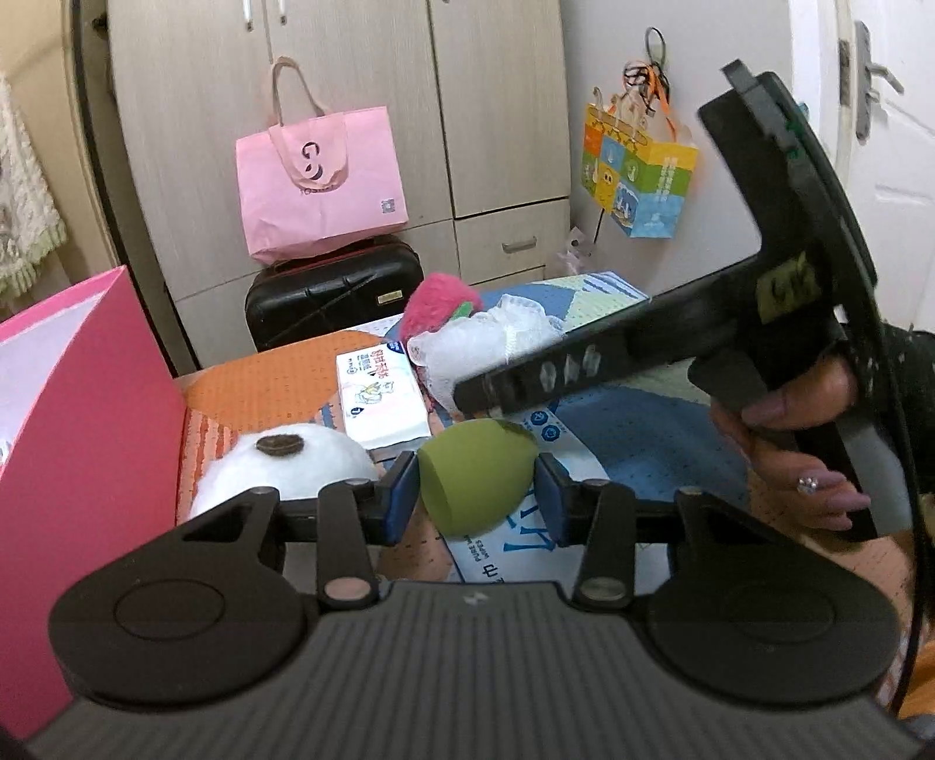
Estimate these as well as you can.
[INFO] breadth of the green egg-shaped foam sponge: 1.8 inches.
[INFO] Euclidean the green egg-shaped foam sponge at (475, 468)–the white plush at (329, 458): 2.0 inches.
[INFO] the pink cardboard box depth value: 6.3 inches.
